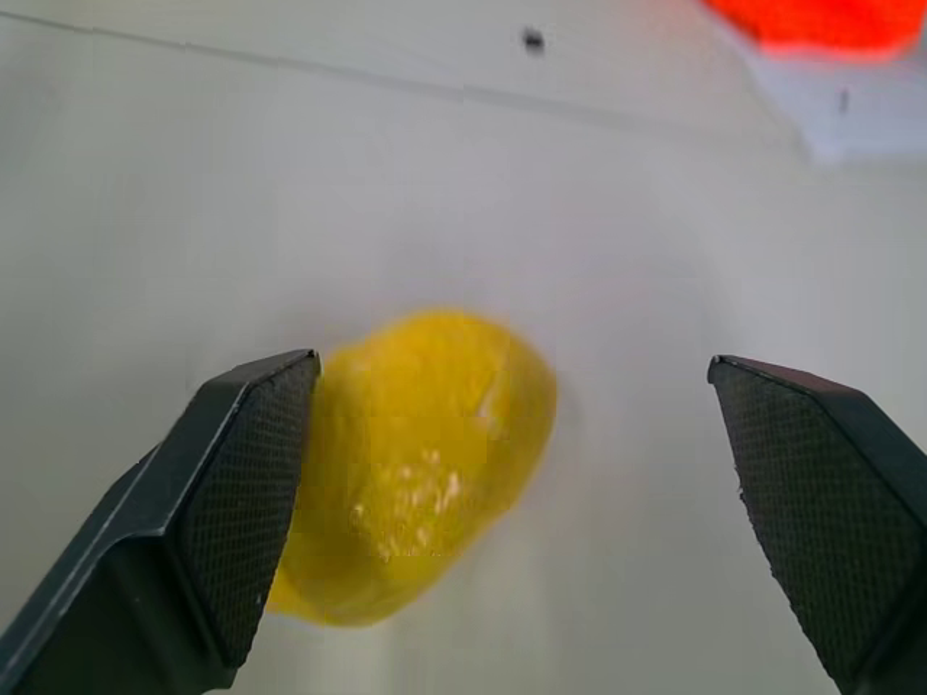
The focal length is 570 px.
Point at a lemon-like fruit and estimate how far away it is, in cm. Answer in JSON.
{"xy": [420, 464], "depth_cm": 10.0}
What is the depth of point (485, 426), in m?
0.107
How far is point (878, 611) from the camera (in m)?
0.061
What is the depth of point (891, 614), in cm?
6.1
